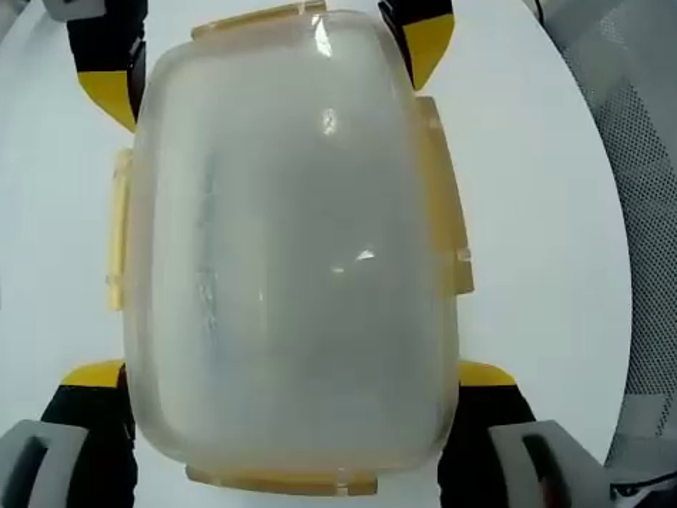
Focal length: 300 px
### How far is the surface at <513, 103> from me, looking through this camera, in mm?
Around 161 millimetres.

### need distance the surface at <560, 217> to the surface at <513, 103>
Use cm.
Around 8.1 centimetres.

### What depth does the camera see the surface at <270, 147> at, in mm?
Around 120 millimetres.

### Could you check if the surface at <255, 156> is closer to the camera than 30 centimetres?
Yes.

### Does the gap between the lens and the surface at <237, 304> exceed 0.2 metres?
No.

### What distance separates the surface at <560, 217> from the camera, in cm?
Around 15.1 centimetres.

